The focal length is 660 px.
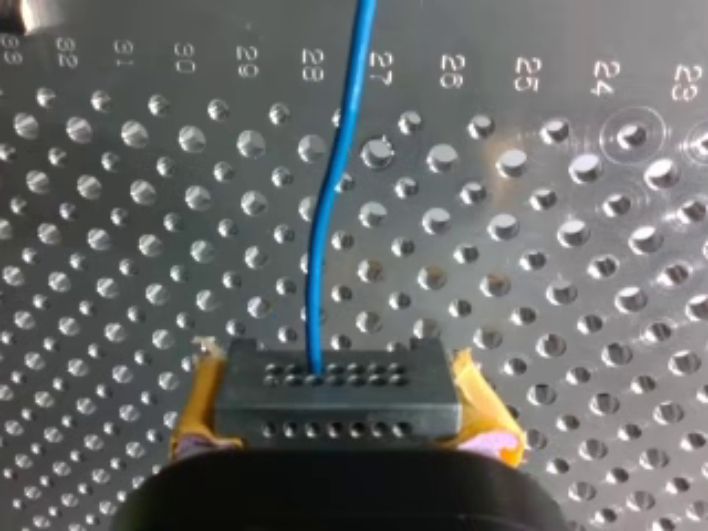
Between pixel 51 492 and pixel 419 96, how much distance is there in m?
0.25

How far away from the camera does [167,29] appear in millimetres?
199

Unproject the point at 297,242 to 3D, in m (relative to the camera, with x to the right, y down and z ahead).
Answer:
(-0.019, -0.008, 0.222)

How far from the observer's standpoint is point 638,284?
205 mm

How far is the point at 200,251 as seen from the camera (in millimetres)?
234

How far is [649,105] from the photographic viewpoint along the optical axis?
18.2 cm

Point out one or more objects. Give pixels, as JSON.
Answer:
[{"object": "blue cable", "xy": [324, 222]}]

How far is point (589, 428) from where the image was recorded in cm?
23.2

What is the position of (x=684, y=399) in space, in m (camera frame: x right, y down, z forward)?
(0.106, 0.043, 0.220)

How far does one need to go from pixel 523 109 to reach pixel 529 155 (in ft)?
0.04

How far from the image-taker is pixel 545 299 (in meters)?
0.21

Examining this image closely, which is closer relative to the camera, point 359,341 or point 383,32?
point 383,32

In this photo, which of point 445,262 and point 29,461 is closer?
point 445,262

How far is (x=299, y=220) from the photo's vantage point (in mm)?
218

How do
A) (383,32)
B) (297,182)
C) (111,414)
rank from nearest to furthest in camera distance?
(383,32)
(297,182)
(111,414)

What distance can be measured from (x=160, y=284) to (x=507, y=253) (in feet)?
0.41

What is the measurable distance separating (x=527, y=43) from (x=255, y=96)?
0.08 m

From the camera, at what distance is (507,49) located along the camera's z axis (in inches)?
7.20
